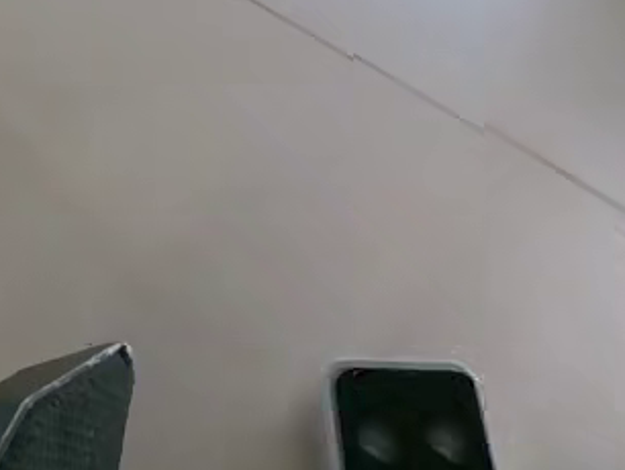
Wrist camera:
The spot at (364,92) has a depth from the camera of 11.5 inches.
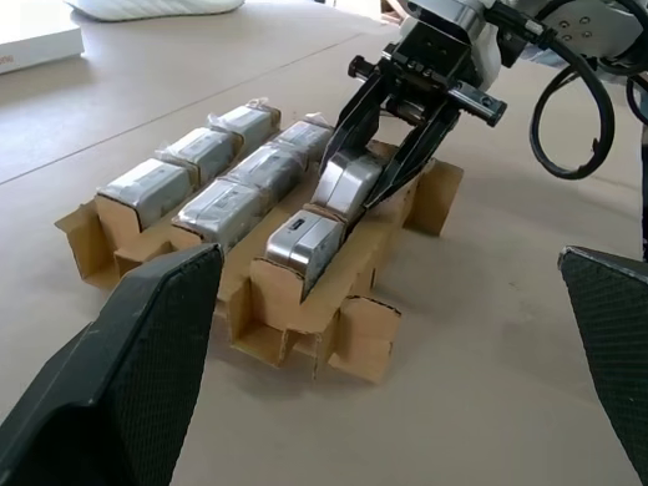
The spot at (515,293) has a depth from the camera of 11.2 inches.
